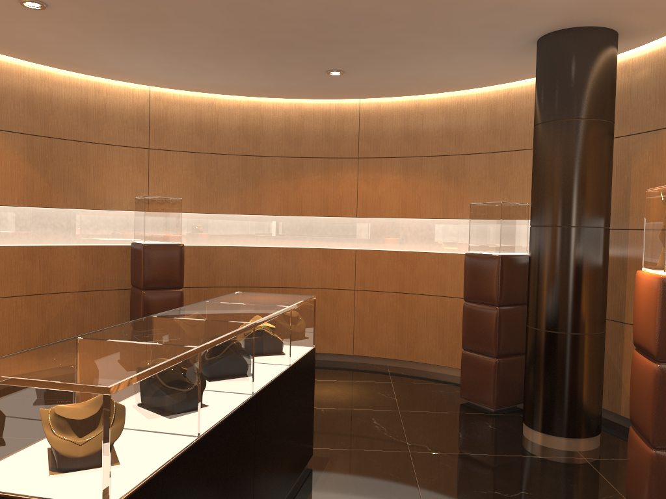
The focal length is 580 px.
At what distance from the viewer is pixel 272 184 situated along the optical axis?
7324 mm

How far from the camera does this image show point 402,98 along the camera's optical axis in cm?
703

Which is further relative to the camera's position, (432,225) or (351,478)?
(432,225)

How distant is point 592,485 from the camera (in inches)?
155

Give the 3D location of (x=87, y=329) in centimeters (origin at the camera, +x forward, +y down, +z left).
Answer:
(650, 90, 277)

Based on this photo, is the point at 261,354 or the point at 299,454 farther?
the point at 299,454

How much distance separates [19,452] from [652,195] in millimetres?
3457

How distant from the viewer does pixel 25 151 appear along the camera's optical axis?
5.91m

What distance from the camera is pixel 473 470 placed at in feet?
13.6

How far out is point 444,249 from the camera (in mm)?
6823

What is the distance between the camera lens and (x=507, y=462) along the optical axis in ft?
14.1

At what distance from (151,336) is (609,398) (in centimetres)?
443

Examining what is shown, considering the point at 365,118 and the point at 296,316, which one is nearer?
the point at 296,316

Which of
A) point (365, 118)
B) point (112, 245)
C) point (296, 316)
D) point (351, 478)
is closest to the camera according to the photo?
point (296, 316)

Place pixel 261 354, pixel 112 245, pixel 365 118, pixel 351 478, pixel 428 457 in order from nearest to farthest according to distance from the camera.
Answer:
1. pixel 261 354
2. pixel 351 478
3. pixel 428 457
4. pixel 112 245
5. pixel 365 118

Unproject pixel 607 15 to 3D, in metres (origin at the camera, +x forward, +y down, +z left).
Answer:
(4.19, -1.70, -1.99)

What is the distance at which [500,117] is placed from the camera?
6.35 meters

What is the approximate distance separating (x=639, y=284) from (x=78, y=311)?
5.55 m

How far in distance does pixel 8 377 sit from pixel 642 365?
327cm

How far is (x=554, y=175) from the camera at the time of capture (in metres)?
4.56

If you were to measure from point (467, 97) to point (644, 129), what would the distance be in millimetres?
2147

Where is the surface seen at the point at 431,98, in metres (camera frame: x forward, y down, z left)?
(6.87, -1.80, -1.17)

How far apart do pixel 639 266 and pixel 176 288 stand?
4.53 metres
